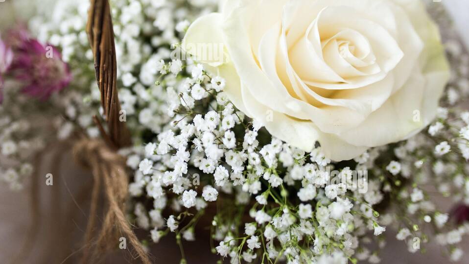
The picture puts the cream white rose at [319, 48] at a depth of 17 cm.
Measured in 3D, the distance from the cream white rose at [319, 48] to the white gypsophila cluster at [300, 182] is 4 cm.
